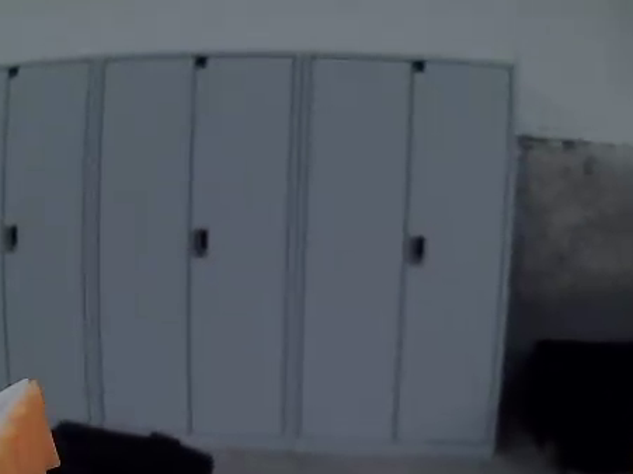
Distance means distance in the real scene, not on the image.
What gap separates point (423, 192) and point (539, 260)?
2.931ft

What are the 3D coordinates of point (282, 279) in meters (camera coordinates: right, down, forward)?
(-0.155, 0.196, 3.565)

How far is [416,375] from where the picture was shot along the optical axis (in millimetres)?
3581

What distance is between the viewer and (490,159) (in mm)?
3461

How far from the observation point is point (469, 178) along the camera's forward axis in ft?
11.397

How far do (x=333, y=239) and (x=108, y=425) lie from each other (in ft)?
4.850

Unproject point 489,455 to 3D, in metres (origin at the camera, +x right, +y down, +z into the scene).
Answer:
(0.840, 1.064, 3.596)

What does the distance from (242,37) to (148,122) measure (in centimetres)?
65.2

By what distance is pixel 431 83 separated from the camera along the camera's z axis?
3.438 m

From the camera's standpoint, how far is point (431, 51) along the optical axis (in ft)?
12.381

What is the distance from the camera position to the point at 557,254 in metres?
3.951

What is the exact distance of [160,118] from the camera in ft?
11.551

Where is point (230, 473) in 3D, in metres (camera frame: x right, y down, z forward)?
(-0.393, 1.056, 3.330)

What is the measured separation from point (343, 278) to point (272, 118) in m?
0.801

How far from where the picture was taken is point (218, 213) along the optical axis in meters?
3.549

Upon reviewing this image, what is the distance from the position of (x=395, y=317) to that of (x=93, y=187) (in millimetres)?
1565

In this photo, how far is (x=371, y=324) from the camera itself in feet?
11.706

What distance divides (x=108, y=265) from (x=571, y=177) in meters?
2.412
